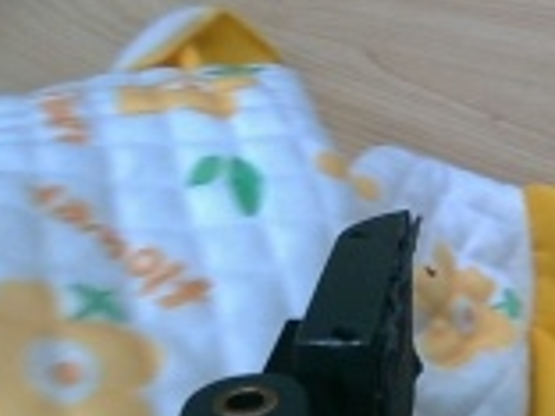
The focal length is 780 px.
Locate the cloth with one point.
(154, 282)
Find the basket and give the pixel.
Not in view
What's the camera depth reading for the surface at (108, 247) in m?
0.145
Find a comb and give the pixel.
Not in view
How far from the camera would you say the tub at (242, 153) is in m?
Not in this picture
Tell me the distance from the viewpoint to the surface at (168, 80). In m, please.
0.172
